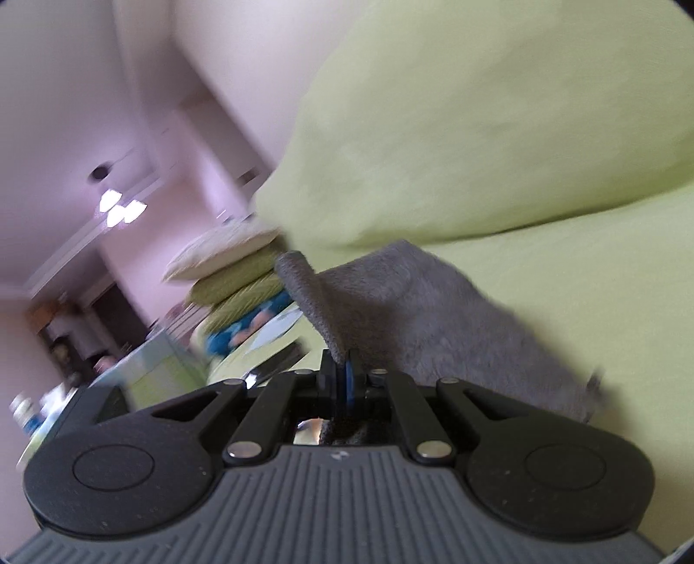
### Which of the grey cloth seen at (412, 303) and the point at (110, 176) is the camera farther from?
The point at (110, 176).

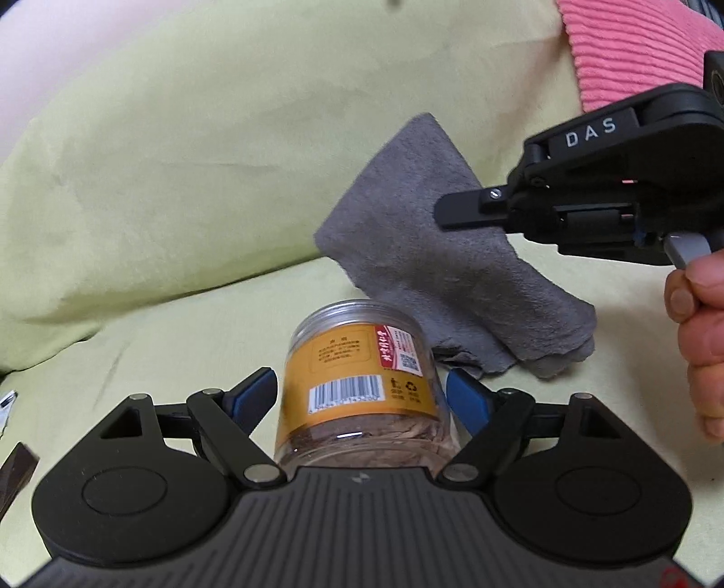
### Which of the point at (294, 236) and the point at (205, 428) is the camera farther from?
The point at (294, 236).

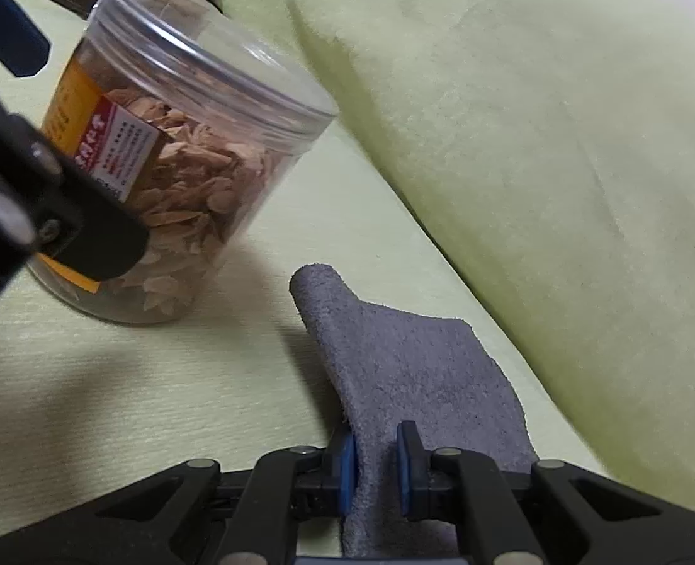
### Which of the point at (615, 373) and the point at (527, 481) is the camera farther from?
The point at (615, 373).

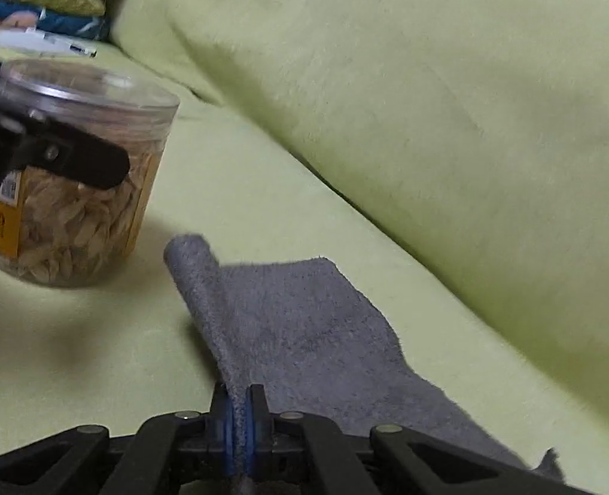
### Which of the point at (106, 340) and the point at (394, 36) is the camera farther from?
The point at (394, 36).

